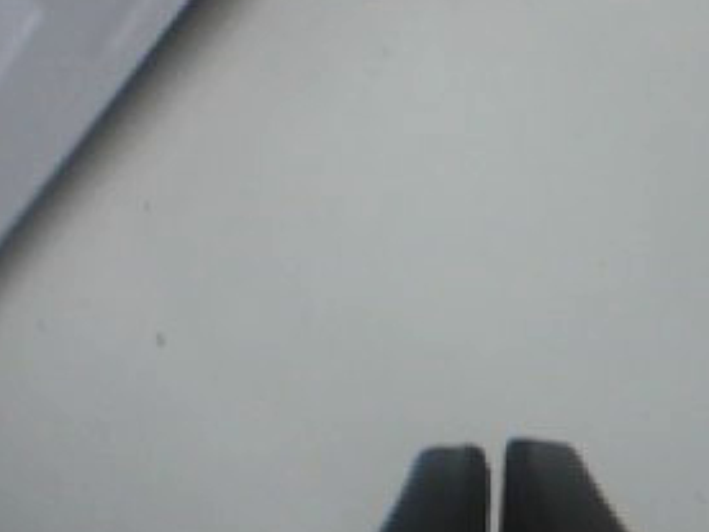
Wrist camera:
### How far from the camera would you say point (x=581, y=83) is? Answer in inches.
8.6

### Work out how far point (x=327, y=409) is from the camera's viewpoint. Answer in inches.
10.5

### Estimate the distance from the camera to point (x=443, y=312). Answer in inches.
9.5

